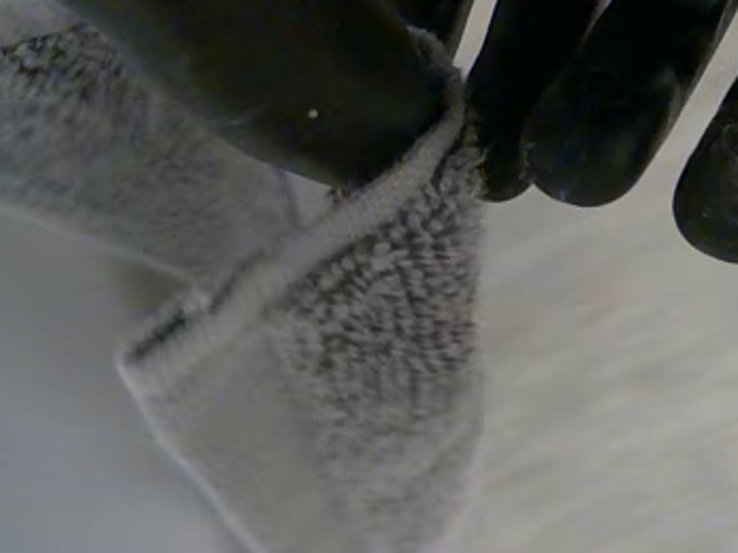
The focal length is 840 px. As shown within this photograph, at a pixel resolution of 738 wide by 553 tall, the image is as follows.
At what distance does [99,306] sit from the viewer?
1.962ft

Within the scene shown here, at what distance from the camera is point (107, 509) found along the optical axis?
49.5 centimetres

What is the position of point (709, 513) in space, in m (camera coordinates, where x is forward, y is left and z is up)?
(0.447, -0.188, -0.132)

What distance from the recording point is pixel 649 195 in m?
0.491

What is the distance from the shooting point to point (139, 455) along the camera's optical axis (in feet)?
1.789

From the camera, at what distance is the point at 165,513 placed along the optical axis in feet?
1.757

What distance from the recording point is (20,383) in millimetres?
494

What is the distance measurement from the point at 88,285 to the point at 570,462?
34.5cm

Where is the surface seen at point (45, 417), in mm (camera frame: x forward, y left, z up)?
(496, 179, -79)

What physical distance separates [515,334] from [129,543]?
25.2 cm

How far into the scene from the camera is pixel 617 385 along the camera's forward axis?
1.573 feet

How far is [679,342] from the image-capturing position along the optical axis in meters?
0.469

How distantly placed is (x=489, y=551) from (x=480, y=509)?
0.082 ft

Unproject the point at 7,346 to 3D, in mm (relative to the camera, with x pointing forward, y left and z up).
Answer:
(503, 202, -40)

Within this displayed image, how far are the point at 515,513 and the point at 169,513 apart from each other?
213mm

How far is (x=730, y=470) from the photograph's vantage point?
0.446 metres
